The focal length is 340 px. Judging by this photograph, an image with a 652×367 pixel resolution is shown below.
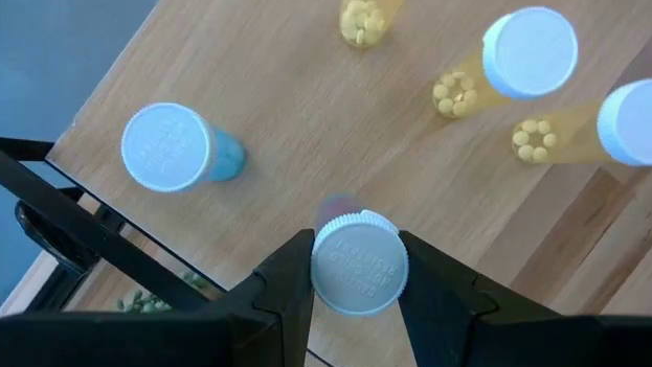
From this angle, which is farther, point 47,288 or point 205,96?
point 47,288

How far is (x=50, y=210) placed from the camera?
4.90 inches

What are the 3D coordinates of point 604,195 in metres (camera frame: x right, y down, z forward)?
(0.259, 0.011, 0.310)

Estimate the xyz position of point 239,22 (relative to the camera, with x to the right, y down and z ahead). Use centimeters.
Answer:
(-4.0, -7.4, 15.6)

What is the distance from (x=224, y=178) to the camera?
14.9cm

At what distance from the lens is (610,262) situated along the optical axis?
313mm

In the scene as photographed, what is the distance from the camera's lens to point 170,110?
0.321 feet

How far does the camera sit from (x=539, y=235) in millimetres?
311

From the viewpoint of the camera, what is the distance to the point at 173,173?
0.10 meters

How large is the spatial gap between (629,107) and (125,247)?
0.18 m

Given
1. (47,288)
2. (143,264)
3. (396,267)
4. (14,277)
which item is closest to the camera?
(396,267)

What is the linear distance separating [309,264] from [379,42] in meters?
0.12

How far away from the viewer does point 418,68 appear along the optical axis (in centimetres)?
15.8

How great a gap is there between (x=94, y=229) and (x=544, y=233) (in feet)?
1.13

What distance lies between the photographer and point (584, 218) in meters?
0.31

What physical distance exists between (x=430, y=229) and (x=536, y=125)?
70 mm

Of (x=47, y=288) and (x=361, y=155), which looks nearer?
(x=361, y=155)

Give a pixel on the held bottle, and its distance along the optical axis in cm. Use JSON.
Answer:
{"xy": [357, 262], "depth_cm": 9.1}
